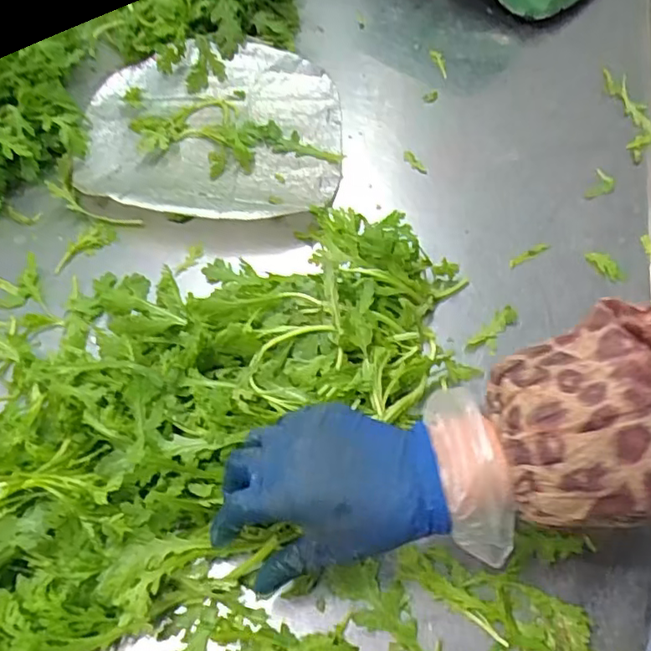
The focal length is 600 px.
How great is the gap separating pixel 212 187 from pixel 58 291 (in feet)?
0.531

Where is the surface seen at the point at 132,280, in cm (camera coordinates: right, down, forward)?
(-16.0, -3.7, 49.5)

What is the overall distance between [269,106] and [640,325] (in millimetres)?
439

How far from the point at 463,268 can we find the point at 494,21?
0.382 m

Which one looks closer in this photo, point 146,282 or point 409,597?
point 409,597

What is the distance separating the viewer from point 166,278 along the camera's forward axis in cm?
47.0

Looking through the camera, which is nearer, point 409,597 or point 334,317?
point 409,597

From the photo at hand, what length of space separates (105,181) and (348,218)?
233 millimetres

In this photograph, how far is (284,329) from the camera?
0.430 m

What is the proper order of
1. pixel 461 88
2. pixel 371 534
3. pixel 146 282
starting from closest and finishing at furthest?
pixel 371 534, pixel 146 282, pixel 461 88

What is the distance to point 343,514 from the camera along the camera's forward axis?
302 millimetres

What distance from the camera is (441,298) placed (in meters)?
0.503

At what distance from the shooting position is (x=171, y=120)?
59.1cm

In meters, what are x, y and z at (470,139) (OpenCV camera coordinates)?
(0.149, -0.191, 0.613)

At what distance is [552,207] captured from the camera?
1.829 ft

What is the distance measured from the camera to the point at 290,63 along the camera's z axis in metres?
0.629

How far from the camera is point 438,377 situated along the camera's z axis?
45.7 cm

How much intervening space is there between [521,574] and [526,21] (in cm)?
62.7

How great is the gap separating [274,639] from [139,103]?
50.5cm

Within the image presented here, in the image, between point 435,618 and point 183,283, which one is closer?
point 435,618

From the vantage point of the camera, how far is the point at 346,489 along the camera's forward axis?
0.996ft

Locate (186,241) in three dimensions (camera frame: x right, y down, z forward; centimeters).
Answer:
(-12.3, -7.4, 52.8)

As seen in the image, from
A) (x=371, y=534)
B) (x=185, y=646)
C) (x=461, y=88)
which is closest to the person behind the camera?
(x=371, y=534)
